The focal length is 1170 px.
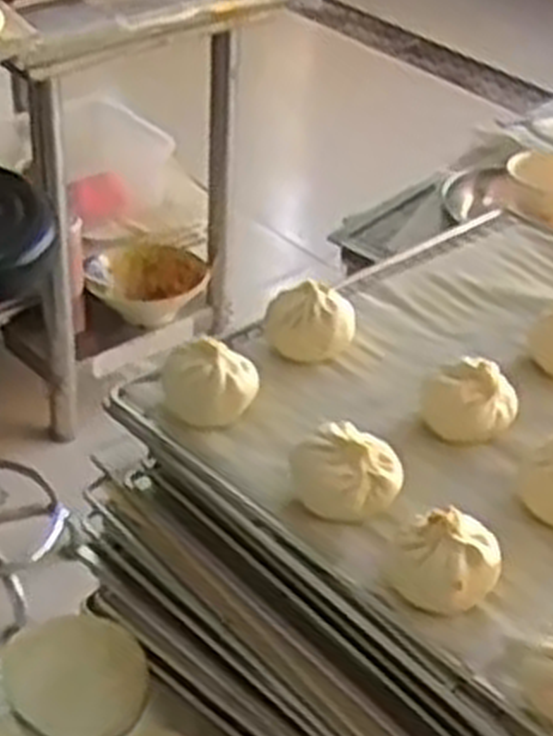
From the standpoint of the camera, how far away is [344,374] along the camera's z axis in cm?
77.0

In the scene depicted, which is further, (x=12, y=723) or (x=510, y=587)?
(x=12, y=723)

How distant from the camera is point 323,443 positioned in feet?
2.114

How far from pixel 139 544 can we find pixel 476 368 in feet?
0.805

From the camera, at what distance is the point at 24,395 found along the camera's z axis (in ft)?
6.876

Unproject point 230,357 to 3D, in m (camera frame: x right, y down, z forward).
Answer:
(-0.027, -0.006, 0.707)

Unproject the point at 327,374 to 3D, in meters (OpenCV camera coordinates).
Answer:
(0.033, 0.005, 0.772)

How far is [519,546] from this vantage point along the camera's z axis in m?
0.635

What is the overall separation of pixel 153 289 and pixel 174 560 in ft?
5.106

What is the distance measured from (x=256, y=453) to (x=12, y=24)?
104.8 centimetres

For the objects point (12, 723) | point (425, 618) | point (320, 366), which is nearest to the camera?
point (425, 618)

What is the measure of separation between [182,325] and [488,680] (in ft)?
5.503

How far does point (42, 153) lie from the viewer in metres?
1.869

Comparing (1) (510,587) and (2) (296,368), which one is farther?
(2) (296,368)

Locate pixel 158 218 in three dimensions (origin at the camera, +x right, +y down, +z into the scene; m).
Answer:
(-0.229, -0.288, 2.328)

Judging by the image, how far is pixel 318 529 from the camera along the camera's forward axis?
0.644m

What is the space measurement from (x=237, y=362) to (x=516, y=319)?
230mm

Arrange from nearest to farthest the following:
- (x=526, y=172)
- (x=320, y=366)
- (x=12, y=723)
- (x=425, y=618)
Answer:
(x=425, y=618)
(x=12, y=723)
(x=320, y=366)
(x=526, y=172)

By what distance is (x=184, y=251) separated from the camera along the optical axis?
225.1 centimetres

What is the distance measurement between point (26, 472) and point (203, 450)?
1.242 metres

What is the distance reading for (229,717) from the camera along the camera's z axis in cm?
70.9

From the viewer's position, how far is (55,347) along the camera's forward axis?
2.068m
